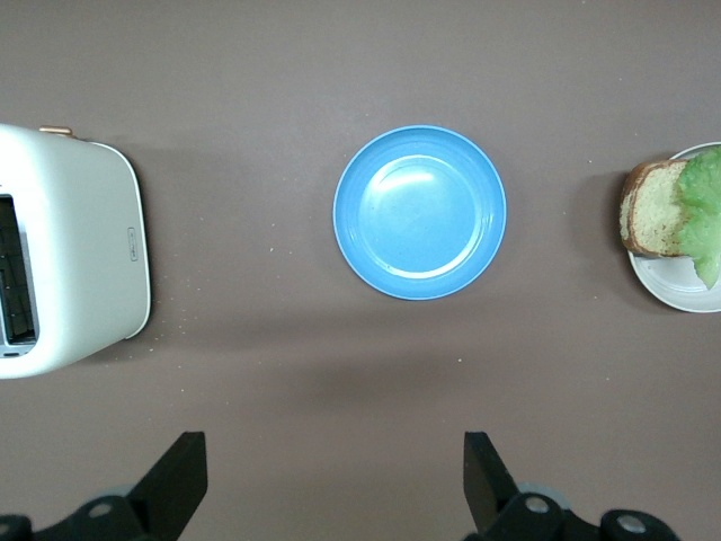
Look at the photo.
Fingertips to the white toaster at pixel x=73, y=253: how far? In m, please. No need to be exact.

~0.34 m.

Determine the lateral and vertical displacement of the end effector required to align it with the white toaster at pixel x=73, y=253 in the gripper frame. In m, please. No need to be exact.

Left by 0.25 m / up by 0.06 m.

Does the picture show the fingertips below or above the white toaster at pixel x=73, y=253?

Below.

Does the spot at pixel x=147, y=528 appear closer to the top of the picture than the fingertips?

No.

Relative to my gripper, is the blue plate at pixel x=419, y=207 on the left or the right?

Right.

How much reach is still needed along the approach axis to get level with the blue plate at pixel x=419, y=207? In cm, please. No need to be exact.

~36 cm.

